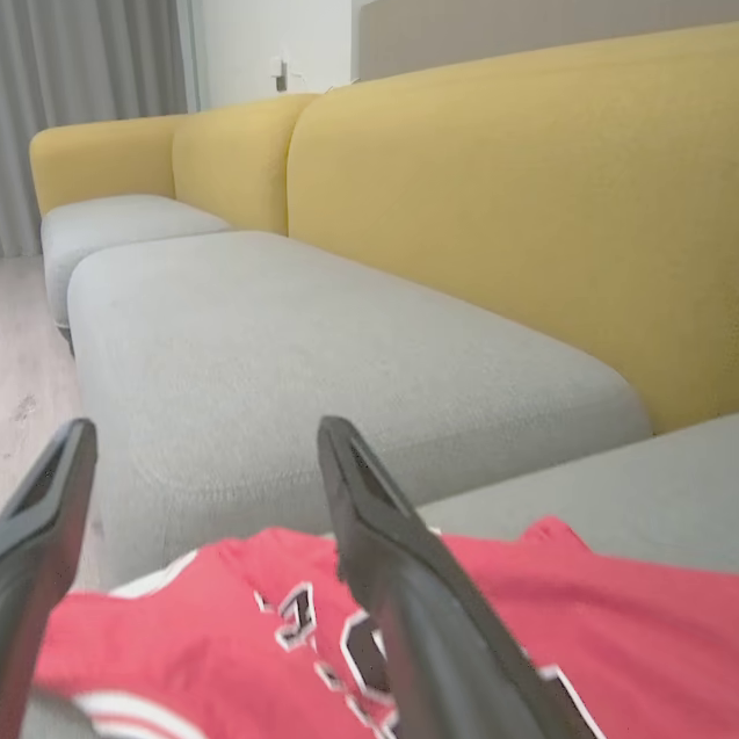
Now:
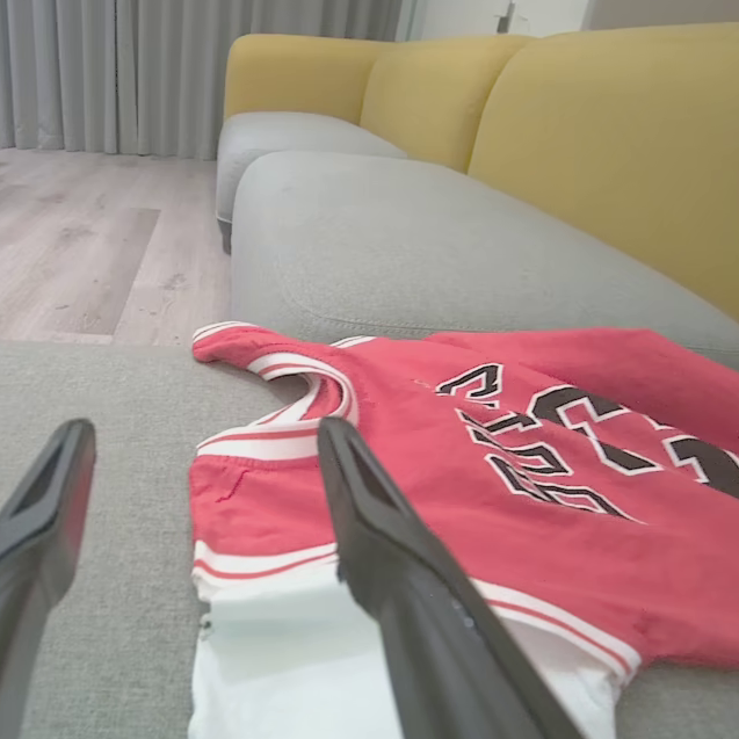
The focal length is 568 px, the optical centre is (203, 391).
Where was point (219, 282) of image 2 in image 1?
[74, 396]
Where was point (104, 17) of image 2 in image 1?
out of view
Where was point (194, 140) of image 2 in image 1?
[17, 236]
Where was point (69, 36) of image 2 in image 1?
out of view
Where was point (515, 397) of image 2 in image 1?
hidden
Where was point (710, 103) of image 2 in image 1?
[499, 143]
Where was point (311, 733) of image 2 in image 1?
out of view
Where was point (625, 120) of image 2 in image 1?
[423, 166]
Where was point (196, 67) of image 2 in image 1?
[1, 167]
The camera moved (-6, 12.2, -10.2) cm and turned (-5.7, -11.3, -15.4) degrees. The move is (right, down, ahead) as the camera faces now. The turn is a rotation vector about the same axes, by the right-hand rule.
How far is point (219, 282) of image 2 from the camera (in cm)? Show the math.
Same point in image 1: (74, 396)
Lens distortion: small
Without the rotation = (74, 396) rotated by (5.7, 11.3, 15.4) degrees = (197, 321)
Shift in y = 321 - 282 = 39 px
Pixels from centre = 321 - 391 = -70 px
Depth = (focal length · move down - pixels from centre · move ahead) / shift = (568 · 12.2 - (-70) · (-10.2)) / 39 = (6929.6 - 714) / 39 = 6215.6 / 39 = 159.4 cm
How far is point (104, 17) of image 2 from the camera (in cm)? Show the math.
Same point in image 1: out of view, so can't triangulate
Depth ≈ 303.9 cm
